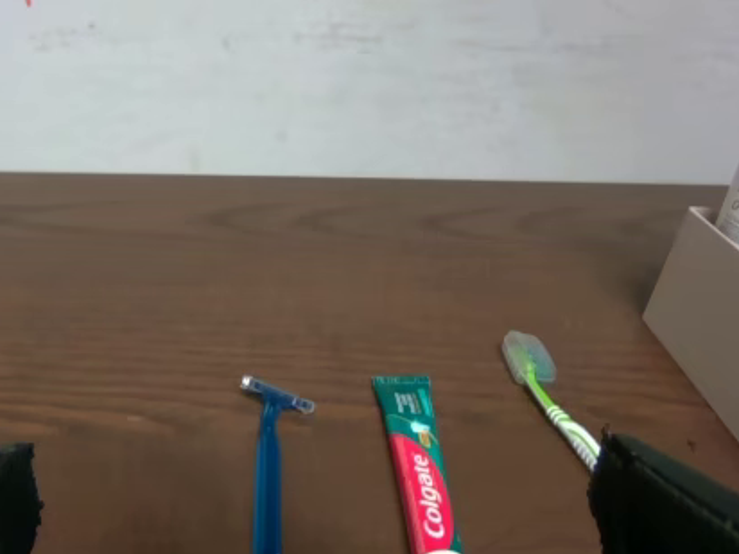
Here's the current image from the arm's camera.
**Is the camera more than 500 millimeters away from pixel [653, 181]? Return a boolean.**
True

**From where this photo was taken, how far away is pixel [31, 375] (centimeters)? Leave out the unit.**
33.0

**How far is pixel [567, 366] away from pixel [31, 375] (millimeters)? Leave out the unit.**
339

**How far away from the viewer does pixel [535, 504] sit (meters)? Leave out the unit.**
0.303

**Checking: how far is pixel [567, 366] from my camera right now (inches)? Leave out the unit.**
15.7

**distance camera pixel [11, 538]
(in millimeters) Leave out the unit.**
83

